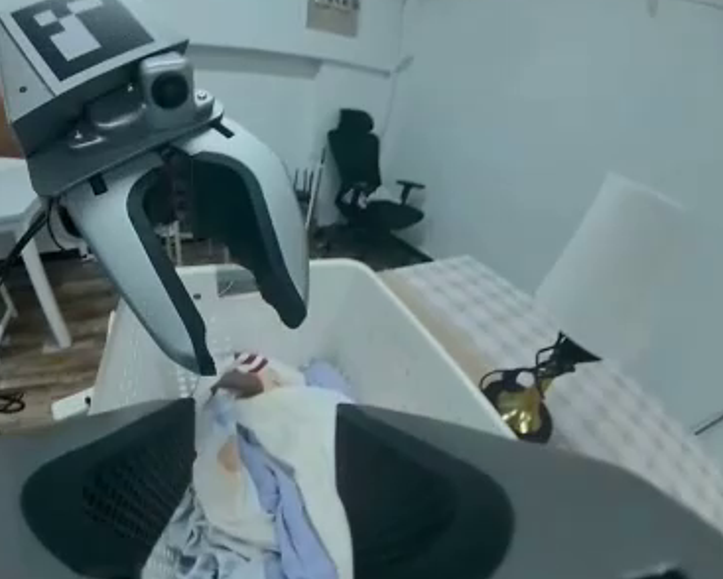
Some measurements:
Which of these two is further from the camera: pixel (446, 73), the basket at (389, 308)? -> pixel (446, 73)
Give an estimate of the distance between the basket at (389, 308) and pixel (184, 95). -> 24.9 centimeters
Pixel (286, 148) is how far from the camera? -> 197.3 centimeters
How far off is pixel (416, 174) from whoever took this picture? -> 232.0 centimeters
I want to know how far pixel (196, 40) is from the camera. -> 116.3 centimeters
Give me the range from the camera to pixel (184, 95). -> 10.8 centimeters
